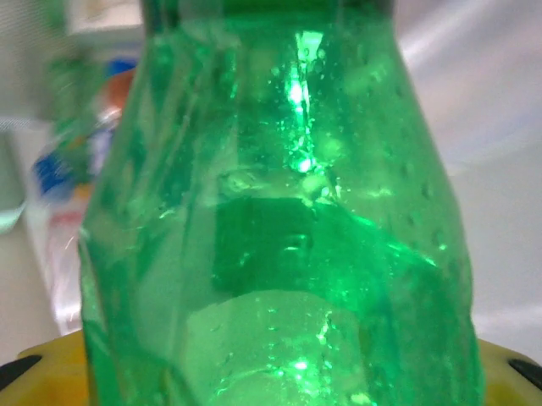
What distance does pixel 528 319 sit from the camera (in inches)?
6.34

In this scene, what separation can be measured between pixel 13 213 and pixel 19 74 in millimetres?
390

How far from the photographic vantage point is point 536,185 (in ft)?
0.498

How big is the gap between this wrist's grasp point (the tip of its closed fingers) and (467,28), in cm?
16.5

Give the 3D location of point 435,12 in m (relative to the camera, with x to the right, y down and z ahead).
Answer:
(0.084, -0.097, 0.167)

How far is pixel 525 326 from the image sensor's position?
162 mm

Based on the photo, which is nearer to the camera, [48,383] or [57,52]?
[48,383]

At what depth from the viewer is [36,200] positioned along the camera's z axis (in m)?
0.640

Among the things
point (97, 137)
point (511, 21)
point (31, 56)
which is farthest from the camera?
point (31, 56)

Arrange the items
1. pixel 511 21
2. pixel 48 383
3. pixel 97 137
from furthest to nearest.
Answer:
1. pixel 97 137
2. pixel 511 21
3. pixel 48 383

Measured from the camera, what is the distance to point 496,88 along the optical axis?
0.156 m

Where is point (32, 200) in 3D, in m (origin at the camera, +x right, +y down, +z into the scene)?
(-0.471, -0.004, 0.655)

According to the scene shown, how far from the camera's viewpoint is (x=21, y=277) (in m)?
0.714

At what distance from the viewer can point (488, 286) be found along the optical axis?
0.170 m

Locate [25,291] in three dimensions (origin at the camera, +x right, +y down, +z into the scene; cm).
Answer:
(-52.4, 19.0, 70.9)

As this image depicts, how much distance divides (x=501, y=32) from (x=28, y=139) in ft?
2.403

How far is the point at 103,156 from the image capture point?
315 millimetres

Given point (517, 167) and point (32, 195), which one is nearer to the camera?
point (517, 167)

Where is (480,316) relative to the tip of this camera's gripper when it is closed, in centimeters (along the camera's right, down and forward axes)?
(11.0, 2.7, 8.0)

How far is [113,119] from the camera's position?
278mm

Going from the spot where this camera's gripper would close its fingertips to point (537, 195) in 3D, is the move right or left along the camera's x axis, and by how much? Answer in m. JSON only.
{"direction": "right", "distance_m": 0.122}

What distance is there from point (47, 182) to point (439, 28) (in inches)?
17.64

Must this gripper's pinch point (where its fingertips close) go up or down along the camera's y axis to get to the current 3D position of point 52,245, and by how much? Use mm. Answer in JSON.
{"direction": "down", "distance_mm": 26}

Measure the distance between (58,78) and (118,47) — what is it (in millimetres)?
106

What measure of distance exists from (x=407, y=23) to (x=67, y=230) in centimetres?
47.3

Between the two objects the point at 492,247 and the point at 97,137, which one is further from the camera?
the point at 97,137

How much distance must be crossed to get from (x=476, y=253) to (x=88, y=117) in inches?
15.25
